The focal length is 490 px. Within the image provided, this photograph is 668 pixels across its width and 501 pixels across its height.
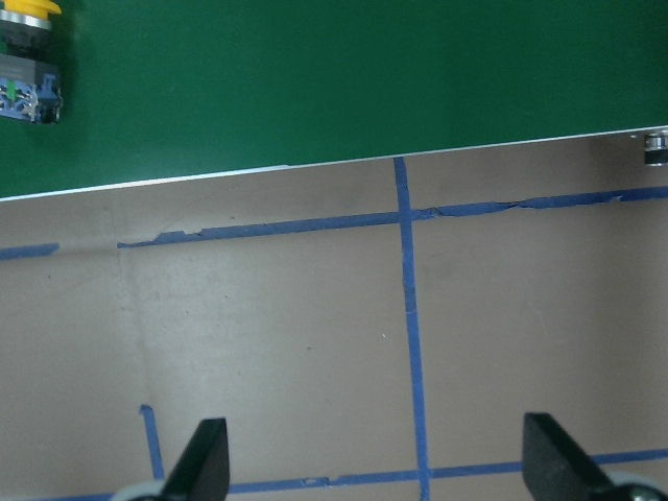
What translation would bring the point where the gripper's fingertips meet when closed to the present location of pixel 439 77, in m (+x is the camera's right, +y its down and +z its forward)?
(0.059, -0.176, 0.172)

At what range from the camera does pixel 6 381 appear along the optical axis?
444 mm

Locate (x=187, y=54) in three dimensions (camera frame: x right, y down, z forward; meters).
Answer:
(-0.102, -0.134, 0.333)

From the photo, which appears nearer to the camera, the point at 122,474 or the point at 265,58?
the point at 265,58

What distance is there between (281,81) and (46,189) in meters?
0.183

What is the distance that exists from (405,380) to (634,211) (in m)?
0.246

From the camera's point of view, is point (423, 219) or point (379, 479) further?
point (379, 479)

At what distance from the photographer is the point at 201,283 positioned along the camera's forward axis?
428mm

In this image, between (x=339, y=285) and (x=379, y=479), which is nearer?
(x=339, y=285)

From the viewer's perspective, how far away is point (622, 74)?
330 millimetres

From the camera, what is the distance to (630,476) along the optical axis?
17.78 inches

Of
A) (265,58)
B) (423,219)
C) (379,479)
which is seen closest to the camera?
(265,58)

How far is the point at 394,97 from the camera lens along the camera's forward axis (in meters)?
0.334

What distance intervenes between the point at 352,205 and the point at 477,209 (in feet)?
0.352

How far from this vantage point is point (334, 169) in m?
0.411

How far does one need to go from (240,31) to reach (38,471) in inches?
17.27

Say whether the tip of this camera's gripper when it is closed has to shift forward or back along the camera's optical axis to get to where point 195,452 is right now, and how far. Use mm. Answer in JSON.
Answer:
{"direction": "back", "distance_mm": 36}

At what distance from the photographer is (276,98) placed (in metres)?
0.336

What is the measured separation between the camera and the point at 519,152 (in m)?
0.408

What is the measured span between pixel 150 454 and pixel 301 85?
360 mm

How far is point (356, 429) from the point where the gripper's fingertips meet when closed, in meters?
0.307

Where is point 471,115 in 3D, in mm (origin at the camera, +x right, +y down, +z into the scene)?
(93, -93, 334)

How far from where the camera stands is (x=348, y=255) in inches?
16.65

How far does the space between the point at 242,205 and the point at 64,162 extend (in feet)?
0.448

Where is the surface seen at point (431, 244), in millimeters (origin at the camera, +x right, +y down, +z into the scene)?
(83, -5, 421)

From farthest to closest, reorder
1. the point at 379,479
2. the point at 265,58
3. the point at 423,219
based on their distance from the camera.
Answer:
the point at 379,479, the point at 423,219, the point at 265,58

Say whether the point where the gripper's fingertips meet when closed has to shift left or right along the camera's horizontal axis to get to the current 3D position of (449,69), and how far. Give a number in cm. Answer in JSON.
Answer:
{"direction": "right", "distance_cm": 6.6}
